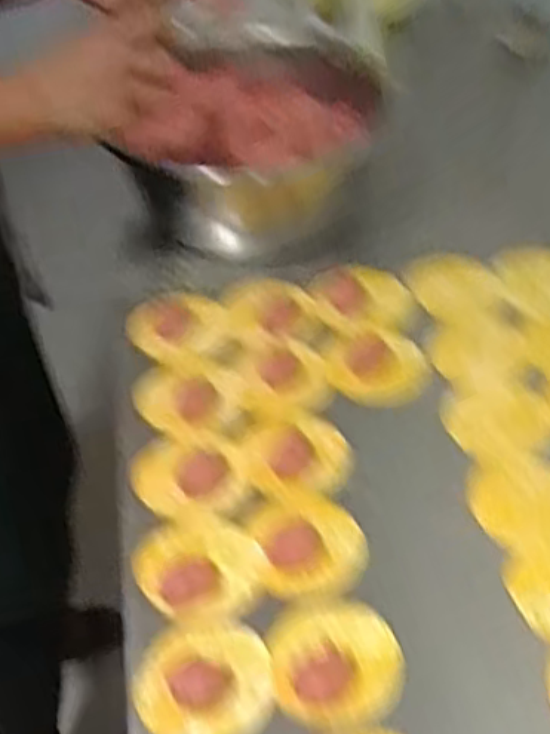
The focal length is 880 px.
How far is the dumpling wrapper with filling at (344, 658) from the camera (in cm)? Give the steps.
Endpoints: (271, 666), (405, 666)
Real size ≈ 8.5 cm
Apparent size = 405 - 271 = 134 px
Depth = focal length * real size / apparent size = 880 * 8.5 / 134 = 55.8 cm
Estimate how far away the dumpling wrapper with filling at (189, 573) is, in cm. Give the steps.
Endpoints: (131, 565), (263, 565)
Real size ≈ 9.0 cm
Apparent size = 263 - 131 = 132 px
Depth = focal length * real size / apparent size = 880 * 9.0 / 132 = 60.0 cm
